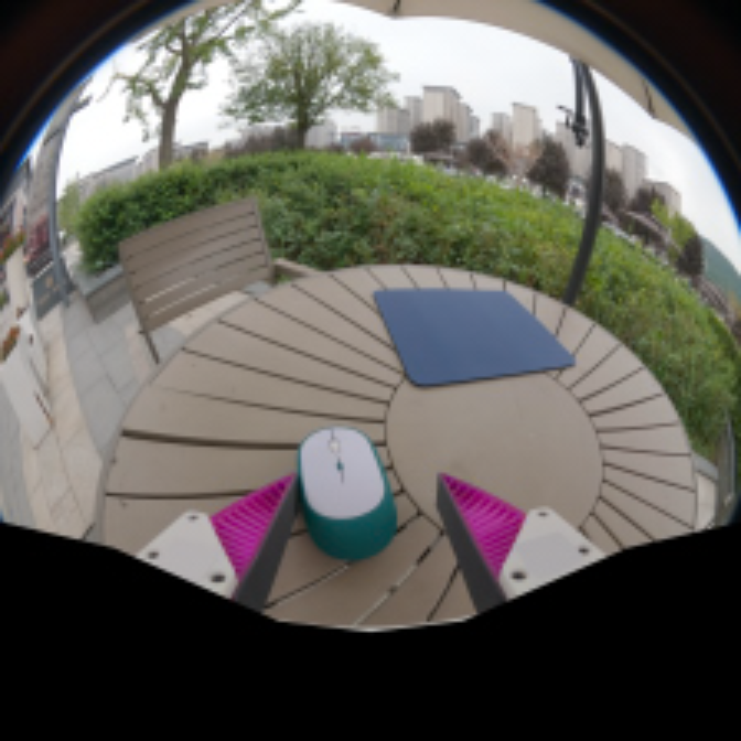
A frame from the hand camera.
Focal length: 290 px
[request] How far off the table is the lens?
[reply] 0.198 m.
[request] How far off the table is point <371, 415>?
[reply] 0.000 m.
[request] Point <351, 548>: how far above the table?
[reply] 0.033 m.
